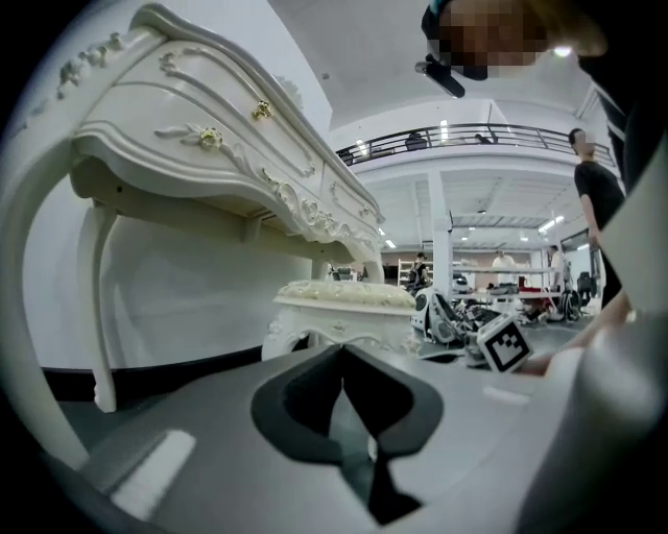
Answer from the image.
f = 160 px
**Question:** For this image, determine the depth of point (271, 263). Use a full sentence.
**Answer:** The camera sees point (271, 263) at a depth of 68.1 cm.

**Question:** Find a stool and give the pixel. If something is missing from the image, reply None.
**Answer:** (339, 312)

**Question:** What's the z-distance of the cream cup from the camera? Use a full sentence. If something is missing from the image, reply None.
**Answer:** None

